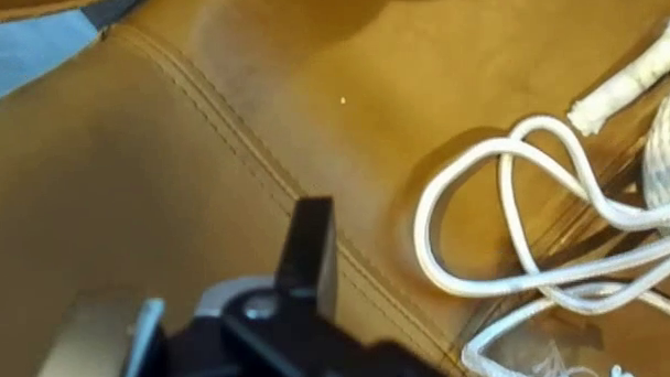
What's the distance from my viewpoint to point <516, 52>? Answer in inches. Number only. 14.2
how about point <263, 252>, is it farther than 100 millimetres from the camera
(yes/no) yes
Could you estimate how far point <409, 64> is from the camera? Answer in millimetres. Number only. 369
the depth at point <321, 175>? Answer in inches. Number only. 14.5
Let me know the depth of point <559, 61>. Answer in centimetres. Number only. 35.9
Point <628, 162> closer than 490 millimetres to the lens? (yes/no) yes
